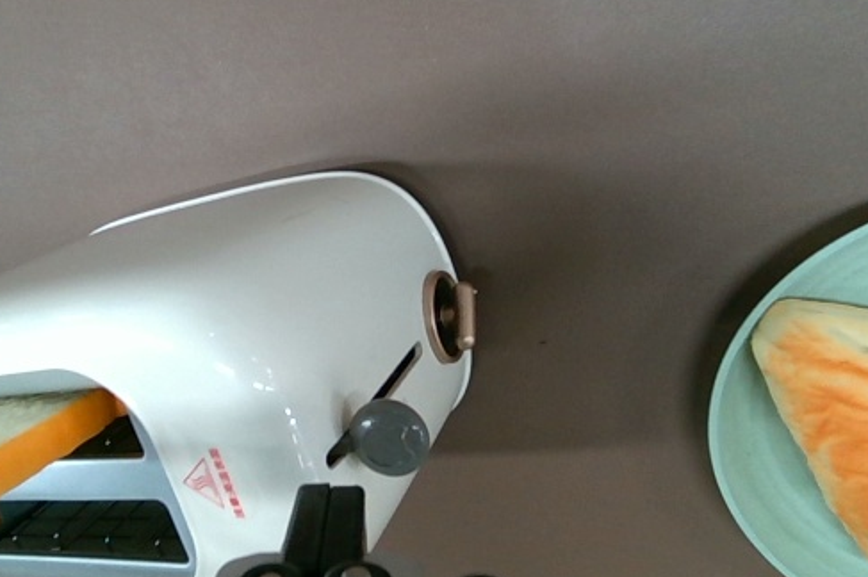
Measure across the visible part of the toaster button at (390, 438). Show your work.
Physical span ≈ 2.3 cm
Endpoints: (349, 429), (428, 446)
Span in pixels = √((428 - 349)² + (446 - 429)²) = 81 px
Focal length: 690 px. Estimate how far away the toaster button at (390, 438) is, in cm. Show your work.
Depth = focal length × physical span / span in pixels = 690 × 2.3 / 81 = 19.6 cm
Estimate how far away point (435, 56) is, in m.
0.295
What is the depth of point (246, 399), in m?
0.192
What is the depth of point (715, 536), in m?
0.324
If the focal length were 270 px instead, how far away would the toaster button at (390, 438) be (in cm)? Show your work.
Depth = focal length × physical span / span in pixels = 270 × 2.3 / 81 = 7.7 cm
